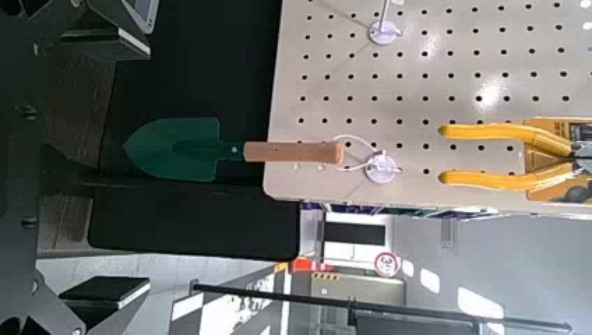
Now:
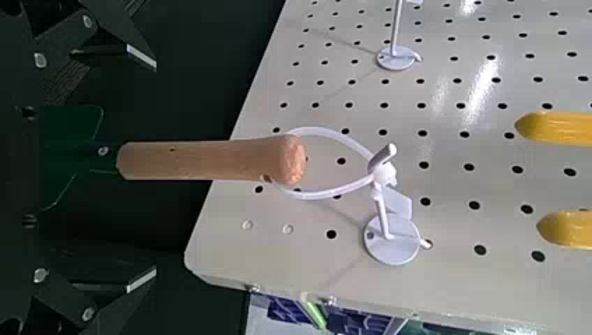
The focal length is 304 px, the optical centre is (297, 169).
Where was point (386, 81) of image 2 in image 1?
[376, 55]
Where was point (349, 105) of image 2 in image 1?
[351, 76]
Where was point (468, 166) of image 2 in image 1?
[425, 121]
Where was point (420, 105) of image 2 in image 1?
[399, 75]
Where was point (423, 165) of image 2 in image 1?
[399, 121]
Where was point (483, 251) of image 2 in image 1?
[427, 172]
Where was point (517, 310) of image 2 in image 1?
[439, 199]
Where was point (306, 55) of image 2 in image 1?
[314, 27]
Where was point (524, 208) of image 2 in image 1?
[452, 147]
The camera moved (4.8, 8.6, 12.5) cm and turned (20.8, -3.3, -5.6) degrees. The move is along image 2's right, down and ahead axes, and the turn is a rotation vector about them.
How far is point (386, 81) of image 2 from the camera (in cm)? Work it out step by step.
Match in image 1: (376, 55)
Lens distortion: small
Without the rotation = (376, 55) rotated by (-20.8, 3.3, 5.6) degrees = (395, 178)
Parallax in y = 178 - 81 = 97 px
Pixels from centre = 178 - 169 = 9 px
Depth = (focal length * move down - pixels from centre * move ahead) / parallax = (304 * 8.6 - 9 * 12.5) / 97 = (2614.4 - 112.5) / 97 = 2501.9 / 97 = 25.8 cm
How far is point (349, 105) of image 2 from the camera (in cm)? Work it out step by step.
Match in image 1: (351, 76)
Lens distortion: small
Without the rotation = (351, 76) rotated by (-20.8, 3.3, 5.6) degrees = (370, 195)
Parallax in y = 195 - 105 = 90 px
Pixels from centre = 195 - 169 = 26 px
Depth = (focal length * move down - pixels from centre * move ahead) / parallax = (304 * 8.6 - 26 * 12.5) / 90 = (2614.4 - 325) / 90 = 2289.4 / 90 = 25.4 cm
